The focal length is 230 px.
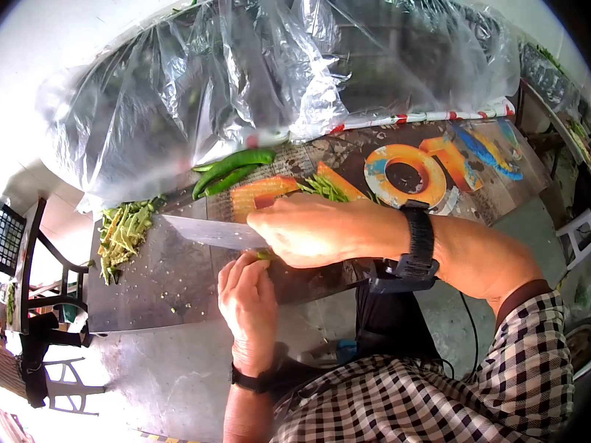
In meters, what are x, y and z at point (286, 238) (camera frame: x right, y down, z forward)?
(-0.008, 0.015, 0.196)

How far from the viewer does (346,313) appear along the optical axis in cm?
94.7

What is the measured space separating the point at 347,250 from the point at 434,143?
0.36 metres

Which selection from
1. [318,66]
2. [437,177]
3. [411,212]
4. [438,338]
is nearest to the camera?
[411,212]

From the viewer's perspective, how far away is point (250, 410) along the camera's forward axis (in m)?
0.22

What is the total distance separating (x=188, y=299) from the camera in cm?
29.5

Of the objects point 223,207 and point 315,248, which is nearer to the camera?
point 315,248

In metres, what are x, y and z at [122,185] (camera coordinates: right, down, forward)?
(-0.388, -0.085, 0.399)

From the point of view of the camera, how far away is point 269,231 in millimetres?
207

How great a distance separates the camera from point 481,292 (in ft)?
0.50

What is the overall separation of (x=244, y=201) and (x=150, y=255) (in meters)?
0.20

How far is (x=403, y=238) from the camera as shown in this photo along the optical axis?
157 millimetres

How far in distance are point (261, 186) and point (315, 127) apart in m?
0.13

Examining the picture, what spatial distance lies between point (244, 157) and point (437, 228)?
0.31 m

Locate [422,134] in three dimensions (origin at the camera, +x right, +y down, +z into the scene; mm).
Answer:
(261, -179, 388)

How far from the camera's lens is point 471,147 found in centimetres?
36.0

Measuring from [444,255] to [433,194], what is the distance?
21.9 cm

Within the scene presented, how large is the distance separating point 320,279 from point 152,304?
268mm

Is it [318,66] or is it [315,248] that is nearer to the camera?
[315,248]

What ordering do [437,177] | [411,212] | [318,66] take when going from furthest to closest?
[437,177], [318,66], [411,212]

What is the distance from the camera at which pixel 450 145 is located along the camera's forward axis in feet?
1.21

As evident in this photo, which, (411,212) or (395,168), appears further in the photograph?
(395,168)

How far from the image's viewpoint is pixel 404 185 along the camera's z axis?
1.113ft
